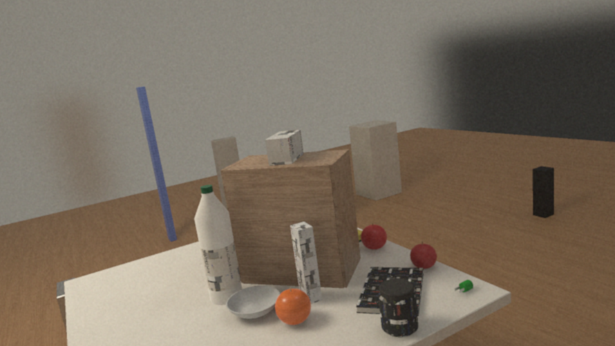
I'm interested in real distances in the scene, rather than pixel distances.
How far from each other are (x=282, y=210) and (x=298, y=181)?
0.093m

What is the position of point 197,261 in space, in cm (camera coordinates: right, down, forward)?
(-36.2, 29.1, 145.6)

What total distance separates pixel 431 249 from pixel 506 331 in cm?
100.4

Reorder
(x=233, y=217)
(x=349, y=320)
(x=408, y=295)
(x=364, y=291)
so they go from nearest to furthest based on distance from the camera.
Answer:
(x=408, y=295)
(x=349, y=320)
(x=364, y=291)
(x=233, y=217)

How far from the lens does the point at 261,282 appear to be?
4.059ft

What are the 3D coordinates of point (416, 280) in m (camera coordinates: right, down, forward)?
(0.276, 0.272, 1.122)

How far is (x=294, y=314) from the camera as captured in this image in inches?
38.91

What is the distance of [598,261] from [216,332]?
2.223m

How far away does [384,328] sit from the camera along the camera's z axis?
94.1cm

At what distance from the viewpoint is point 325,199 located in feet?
3.642

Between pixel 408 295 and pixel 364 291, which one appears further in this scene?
pixel 364 291

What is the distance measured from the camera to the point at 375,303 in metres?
1.039

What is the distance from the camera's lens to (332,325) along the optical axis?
3.286 feet

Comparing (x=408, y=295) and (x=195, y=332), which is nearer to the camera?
(x=408, y=295)

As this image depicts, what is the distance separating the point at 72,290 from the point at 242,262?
56.4 centimetres

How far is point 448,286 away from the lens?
3.619ft

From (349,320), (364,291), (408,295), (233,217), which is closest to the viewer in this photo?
(408,295)

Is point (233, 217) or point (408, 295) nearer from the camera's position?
point (408, 295)

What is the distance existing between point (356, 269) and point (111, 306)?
68.9 cm

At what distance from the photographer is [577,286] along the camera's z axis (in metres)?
2.168

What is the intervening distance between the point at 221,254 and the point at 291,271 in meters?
0.198

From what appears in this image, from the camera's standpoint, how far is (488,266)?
97.43 inches

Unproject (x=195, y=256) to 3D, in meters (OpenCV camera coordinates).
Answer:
(-0.377, 0.283, 1.498)
